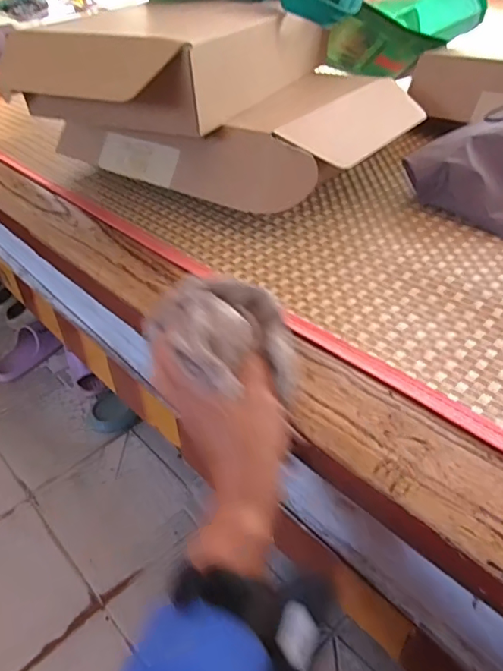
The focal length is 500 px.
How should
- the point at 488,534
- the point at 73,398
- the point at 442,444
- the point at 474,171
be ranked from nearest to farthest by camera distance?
the point at 488,534
the point at 442,444
the point at 474,171
the point at 73,398

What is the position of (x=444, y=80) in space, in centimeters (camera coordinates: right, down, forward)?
(26.8, -35.4, 69.1)

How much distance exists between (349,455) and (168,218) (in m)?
0.376

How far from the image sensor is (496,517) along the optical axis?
0.928ft

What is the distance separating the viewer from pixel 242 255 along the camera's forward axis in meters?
0.514

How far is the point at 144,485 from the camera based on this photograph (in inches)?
40.08

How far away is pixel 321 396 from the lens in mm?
357

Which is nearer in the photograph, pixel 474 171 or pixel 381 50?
pixel 474 171

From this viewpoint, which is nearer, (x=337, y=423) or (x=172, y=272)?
(x=337, y=423)

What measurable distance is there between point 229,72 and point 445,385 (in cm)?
40.3

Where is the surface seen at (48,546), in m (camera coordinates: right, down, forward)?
(-0.383, 0.396, 0.934)

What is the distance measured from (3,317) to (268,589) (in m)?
1.391

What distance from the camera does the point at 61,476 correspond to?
3.478 ft

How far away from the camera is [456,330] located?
1.344ft

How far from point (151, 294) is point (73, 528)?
0.689 metres

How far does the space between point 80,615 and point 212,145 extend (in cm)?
78.4

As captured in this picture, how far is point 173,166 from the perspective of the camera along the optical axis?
0.592 metres

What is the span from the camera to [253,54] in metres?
0.571

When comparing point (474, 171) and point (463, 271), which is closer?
point (463, 271)

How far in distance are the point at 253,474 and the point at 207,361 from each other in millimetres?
79

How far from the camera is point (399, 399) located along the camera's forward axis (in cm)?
35.1

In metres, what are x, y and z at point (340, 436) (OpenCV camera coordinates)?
(0.059, 0.067, 0.333)

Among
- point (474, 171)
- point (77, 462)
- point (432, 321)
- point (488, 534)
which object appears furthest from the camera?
point (77, 462)
